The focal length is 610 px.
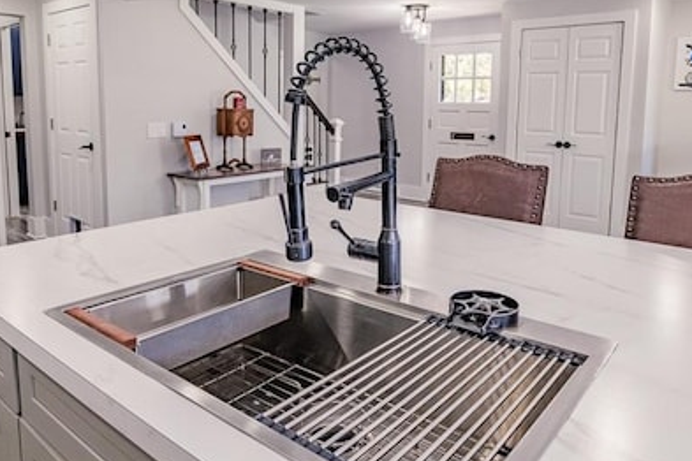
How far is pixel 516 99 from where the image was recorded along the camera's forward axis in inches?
246

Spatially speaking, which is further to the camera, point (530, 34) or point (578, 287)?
point (530, 34)

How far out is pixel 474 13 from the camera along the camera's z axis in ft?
22.7

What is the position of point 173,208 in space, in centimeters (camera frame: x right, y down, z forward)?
(-146, -19, 512)

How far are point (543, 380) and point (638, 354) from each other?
197 mm

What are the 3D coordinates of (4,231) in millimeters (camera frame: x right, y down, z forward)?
(-1669, 4, 2945)

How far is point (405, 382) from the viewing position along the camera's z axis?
0.97 m

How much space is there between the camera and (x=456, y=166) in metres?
2.47

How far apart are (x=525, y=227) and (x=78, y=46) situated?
4160 mm

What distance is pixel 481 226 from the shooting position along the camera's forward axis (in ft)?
6.75

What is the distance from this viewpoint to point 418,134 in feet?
26.8

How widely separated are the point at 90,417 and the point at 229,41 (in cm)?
523

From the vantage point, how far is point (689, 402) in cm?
89

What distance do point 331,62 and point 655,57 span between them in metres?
4.29

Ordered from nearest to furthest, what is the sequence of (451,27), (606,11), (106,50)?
1. (106,50)
2. (606,11)
3. (451,27)

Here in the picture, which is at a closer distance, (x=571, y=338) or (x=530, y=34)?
(x=571, y=338)

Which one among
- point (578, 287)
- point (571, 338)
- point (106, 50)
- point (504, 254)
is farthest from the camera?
point (106, 50)

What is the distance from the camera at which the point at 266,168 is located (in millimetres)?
5232

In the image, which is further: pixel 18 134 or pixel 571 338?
pixel 18 134

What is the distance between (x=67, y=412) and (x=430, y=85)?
24.2 ft

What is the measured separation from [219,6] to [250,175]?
1.80m

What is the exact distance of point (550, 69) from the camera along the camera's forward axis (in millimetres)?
6027

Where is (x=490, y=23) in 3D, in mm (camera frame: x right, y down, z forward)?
(1703, -2449, 7272)
